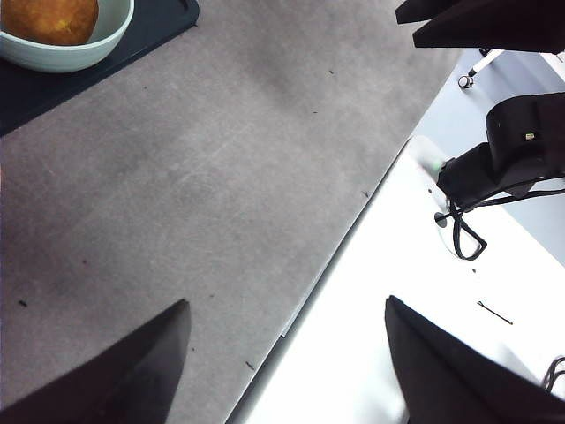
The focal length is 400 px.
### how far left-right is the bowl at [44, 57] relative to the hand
16.6 cm to the left, approximately.

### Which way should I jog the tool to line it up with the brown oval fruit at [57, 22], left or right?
Going by the photo, left.

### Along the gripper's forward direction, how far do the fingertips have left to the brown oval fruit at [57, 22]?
Roughly 22.1 cm ahead of the tips.

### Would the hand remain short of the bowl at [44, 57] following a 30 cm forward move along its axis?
no

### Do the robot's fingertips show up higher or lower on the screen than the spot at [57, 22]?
The robot's fingertips are lower in the picture.

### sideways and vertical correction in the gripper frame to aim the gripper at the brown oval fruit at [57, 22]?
It's 17.2 cm to the left and 9.9 cm up.

